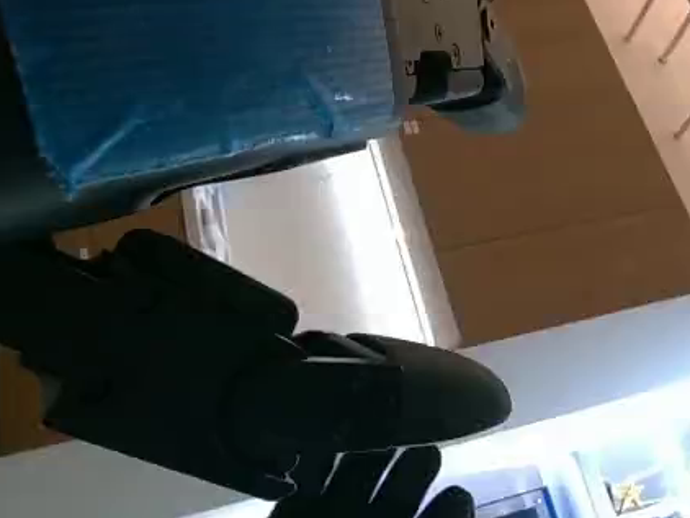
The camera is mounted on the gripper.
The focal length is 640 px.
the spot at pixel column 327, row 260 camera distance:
2212 millimetres
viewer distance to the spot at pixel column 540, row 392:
1057 millimetres
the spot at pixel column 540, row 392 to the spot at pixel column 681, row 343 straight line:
283 millimetres
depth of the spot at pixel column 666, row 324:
1113 millimetres
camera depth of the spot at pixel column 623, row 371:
1069 millimetres
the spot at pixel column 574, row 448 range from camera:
1120 millimetres
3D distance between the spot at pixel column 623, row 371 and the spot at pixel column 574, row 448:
170 millimetres
